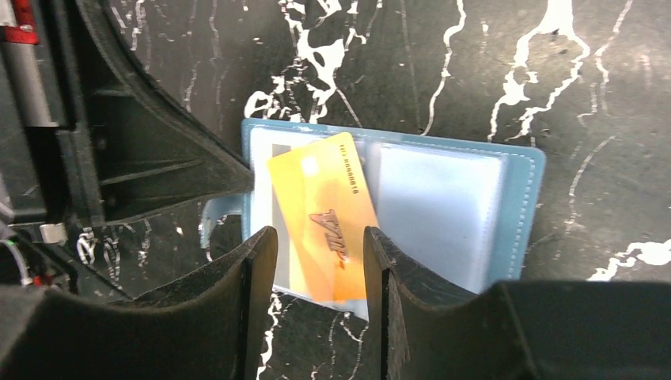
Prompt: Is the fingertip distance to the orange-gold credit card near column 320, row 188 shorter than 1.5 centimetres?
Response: nope

